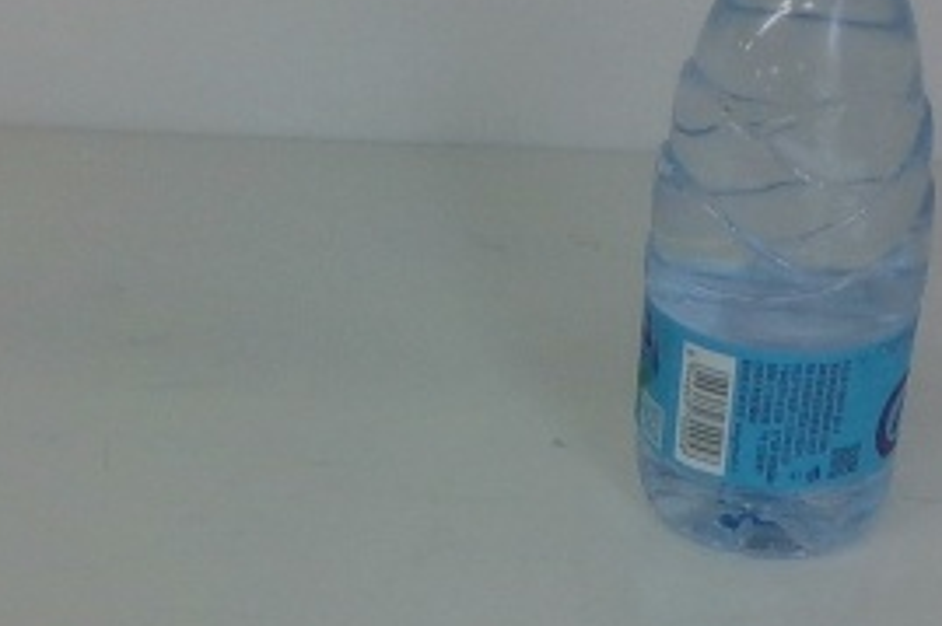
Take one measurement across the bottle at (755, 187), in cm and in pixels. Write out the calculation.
Actual size: about 5.8 cm
Opposite edges: (657, 177), (929, 206)
Size in pixels = sqrt((929 - 657)^2 + (206 - 177)^2) = 274 px
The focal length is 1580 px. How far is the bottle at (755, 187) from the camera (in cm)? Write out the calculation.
Depth = focal length * actual size / size in pixels = 1580 * 5.8 / 274 = 33.4 cm
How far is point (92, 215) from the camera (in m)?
0.577
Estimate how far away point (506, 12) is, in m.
0.605
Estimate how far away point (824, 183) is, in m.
0.330
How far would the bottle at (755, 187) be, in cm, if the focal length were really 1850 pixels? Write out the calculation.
Depth = focal length * actual size / size in pixels = 1850 * 5.8 / 274 = 39.2 cm
